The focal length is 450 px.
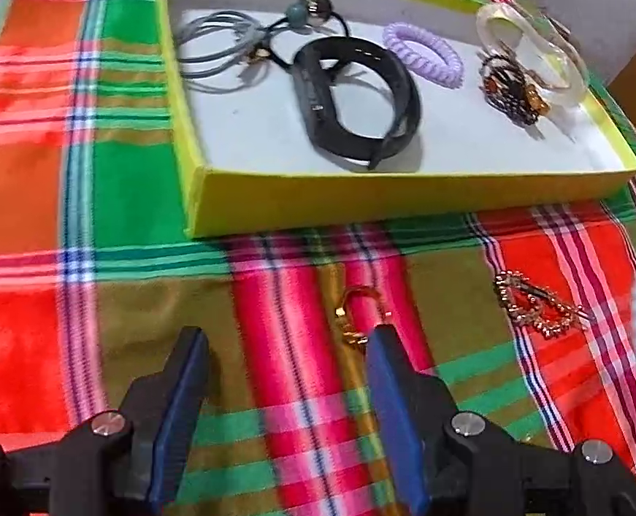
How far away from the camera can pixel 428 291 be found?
0.17m

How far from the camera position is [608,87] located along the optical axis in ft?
3.98

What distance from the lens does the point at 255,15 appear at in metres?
0.22

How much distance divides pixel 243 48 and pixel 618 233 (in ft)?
0.82

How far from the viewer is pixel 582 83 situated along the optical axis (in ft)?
0.80

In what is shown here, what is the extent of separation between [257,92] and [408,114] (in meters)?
0.07

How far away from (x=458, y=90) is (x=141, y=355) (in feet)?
0.73

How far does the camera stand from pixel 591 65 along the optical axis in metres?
1.19

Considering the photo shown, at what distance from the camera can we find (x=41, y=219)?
125mm

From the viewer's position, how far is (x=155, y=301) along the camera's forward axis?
5.01 inches

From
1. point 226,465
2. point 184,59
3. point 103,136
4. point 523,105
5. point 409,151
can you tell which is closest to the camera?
point 226,465

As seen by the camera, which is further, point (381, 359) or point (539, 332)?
point (539, 332)

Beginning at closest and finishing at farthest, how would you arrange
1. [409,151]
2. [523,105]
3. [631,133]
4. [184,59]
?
[184,59]
[409,151]
[523,105]
[631,133]

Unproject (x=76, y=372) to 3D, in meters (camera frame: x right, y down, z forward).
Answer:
(-0.066, 0.033, 0.109)

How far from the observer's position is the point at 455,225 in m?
0.19

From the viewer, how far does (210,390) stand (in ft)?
0.40

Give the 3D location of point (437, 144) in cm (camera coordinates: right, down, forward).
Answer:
(5.9, -5.5, 21.0)

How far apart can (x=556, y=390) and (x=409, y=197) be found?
0.10 metres

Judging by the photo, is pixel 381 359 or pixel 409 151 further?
pixel 409 151

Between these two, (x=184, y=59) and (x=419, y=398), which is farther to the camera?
(x=184, y=59)

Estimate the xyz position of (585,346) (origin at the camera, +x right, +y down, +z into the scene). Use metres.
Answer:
(0.129, 0.045, 0.187)

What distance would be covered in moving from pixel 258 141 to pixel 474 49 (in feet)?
0.69

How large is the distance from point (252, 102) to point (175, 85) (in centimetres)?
5.3
